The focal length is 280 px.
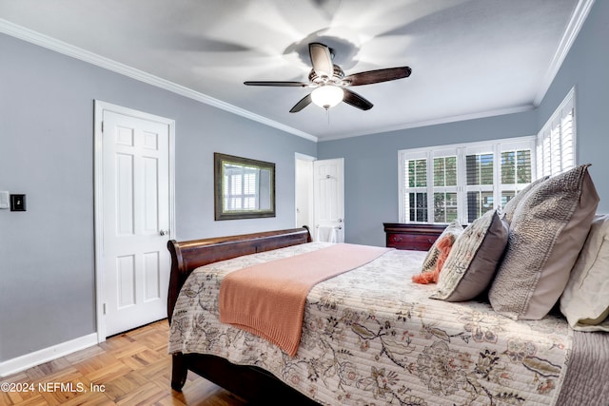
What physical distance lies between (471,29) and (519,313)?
6.91ft

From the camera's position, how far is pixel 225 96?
3.46 metres

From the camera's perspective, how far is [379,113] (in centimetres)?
408

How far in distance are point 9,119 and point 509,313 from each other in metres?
3.29

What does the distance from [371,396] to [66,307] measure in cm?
257

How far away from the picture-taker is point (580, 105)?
2.04 metres

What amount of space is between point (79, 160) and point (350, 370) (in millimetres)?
2711

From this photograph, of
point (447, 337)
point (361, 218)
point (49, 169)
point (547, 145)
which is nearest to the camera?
point (447, 337)

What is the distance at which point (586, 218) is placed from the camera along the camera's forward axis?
99cm

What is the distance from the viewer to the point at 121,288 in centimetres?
270

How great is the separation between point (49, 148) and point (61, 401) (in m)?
1.84

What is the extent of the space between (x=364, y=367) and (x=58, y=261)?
2551mm

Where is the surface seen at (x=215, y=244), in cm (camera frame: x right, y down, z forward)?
(-64, 30, 202)

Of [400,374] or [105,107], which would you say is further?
[105,107]

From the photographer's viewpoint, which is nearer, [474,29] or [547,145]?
[474,29]

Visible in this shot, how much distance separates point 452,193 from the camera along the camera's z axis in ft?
14.2

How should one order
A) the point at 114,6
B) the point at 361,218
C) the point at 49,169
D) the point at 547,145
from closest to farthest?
1. the point at 114,6
2. the point at 49,169
3. the point at 547,145
4. the point at 361,218

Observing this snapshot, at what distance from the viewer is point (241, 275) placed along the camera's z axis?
5.33ft

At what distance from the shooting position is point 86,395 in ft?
5.97

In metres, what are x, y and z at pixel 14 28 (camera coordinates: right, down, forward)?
(-2.14, -1.29, 2.07)

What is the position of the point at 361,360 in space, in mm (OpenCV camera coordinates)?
(230, 643, 1144)

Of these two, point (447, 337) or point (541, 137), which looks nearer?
point (447, 337)

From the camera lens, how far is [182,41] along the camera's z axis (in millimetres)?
2270
